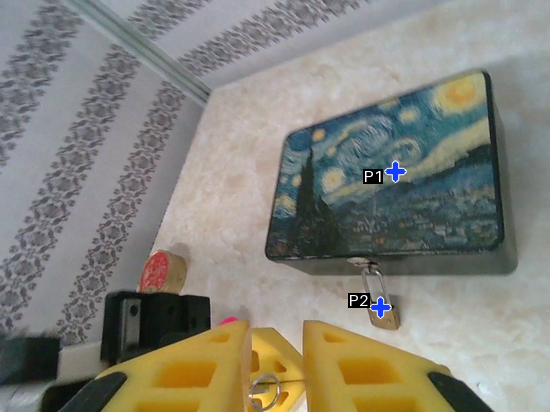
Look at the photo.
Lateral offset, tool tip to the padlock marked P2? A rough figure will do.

11 centimeters to the right, more or less.

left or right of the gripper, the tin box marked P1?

From what I can see, right.

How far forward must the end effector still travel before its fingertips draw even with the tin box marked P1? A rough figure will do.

The tin box marked P1 is 24 centimeters ahead.

